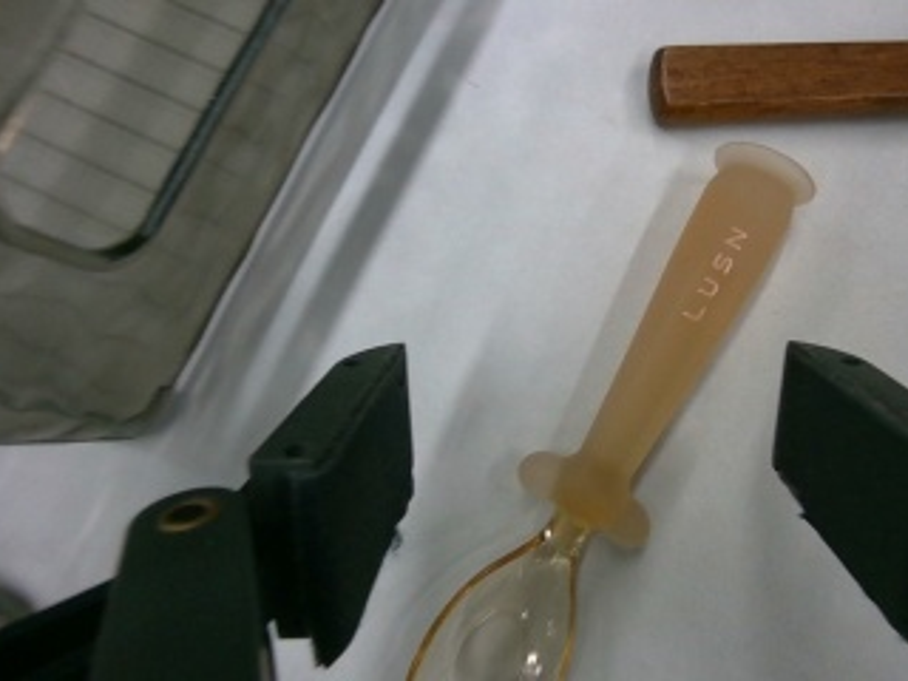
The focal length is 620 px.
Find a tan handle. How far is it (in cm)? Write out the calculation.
Location: (730, 83)
Edges: (892, 43), (894, 111)
Apparent span = sqrt((894 - 892)^2 + (111 - 43)^2) = 68 px
Physical span: about 1.4 cm
Depth = focal length * physical span / apparent span = 620 * 1.4 / 68 = 12.8 cm
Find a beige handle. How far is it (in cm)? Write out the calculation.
Location: (733, 234)
Edges: (575, 518), (757, 145)
Apparent span = sqrt((757 - 575)^2 + (518 - 145)^2) = 415 px
Physical span: about 8.9 cm
Depth = focal length * physical span / apparent span = 620 * 8.9 / 415 = 13.3 cm
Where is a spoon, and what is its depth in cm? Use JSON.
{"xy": [500, 634], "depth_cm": 12.2}
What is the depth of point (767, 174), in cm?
13.1
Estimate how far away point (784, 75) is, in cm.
12.7
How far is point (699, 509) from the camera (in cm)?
12.5
